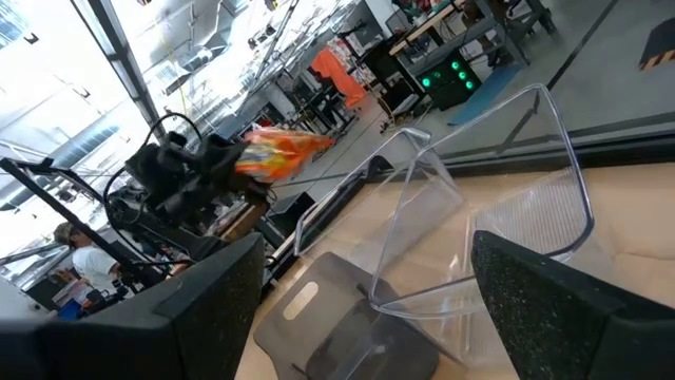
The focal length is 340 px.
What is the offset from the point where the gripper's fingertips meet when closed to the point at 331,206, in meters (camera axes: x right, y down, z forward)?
(-0.025, 0.027, 0.756)

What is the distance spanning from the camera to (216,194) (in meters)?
0.54

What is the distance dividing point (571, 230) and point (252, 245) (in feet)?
1.07

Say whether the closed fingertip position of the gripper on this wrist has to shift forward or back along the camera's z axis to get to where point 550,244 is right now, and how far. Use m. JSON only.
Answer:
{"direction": "forward", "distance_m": 0.208}

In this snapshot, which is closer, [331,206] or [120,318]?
[120,318]

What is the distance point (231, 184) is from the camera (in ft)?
1.74

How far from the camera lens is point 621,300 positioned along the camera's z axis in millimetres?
63

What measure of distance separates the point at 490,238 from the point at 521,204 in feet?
1.10

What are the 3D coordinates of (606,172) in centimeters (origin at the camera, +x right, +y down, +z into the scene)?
(26.9, -1.6, 33.6)

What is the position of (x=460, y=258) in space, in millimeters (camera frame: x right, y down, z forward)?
(145, 82, 402)

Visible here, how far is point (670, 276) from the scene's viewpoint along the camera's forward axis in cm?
23.1

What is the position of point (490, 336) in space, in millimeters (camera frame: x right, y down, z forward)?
(132, 127, 291)

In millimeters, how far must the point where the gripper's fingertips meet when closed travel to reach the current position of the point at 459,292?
140

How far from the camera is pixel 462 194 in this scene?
497mm

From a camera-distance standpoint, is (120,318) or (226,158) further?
(226,158)

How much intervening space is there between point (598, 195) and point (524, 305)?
318 millimetres

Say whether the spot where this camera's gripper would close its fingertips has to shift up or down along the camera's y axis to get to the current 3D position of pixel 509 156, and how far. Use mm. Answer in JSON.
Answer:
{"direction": "up", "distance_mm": 59}

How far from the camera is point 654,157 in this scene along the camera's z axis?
303 mm

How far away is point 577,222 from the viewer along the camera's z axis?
0.31 m

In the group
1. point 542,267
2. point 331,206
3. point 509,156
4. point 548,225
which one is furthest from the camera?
point 331,206

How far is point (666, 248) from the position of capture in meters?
0.25

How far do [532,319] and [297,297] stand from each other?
0.40m

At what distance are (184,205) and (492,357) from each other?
47.8 cm

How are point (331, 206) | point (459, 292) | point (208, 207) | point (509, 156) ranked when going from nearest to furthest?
point (459, 292)
point (509, 156)
point (208, 207)
point (331, 206)

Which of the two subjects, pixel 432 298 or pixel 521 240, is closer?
pixel 432 298

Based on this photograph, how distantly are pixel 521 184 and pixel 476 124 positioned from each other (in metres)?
0.09

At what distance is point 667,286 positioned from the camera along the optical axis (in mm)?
227
